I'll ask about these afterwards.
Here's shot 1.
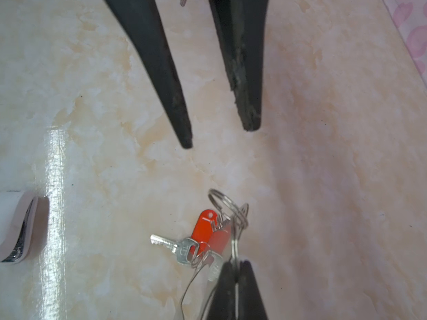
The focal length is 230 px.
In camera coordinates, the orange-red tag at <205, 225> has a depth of 272 millimetres.
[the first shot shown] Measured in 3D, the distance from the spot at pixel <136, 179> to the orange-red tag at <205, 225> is 92 millimetres.
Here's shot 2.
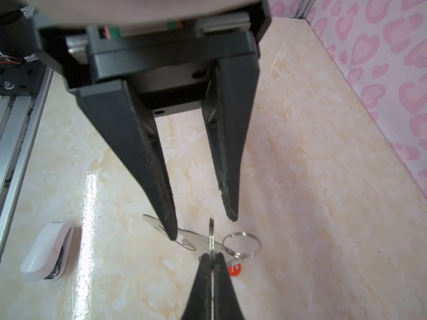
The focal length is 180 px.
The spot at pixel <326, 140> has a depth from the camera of 391 millimetres.
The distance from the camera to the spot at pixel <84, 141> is 293 millimetres.
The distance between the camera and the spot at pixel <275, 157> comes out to 347 millimetres.
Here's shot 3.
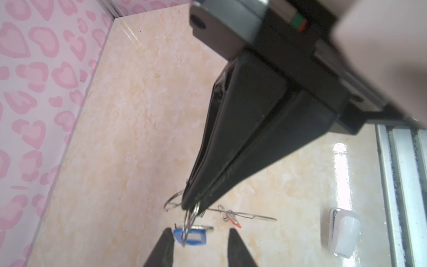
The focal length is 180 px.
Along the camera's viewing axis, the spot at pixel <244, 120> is 76 millimetres out.
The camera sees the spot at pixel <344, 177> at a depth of 312 millimetres.
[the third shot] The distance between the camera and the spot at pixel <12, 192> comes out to 388 millimetres.
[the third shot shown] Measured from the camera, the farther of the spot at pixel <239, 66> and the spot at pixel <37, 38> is the spot at pixel <37, 38>.
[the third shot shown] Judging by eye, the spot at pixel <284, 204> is 317 millimetres from the camera.
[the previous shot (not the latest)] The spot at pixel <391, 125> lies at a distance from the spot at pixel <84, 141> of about 665 millimetres.
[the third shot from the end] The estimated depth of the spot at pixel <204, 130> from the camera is 308 millimetres.
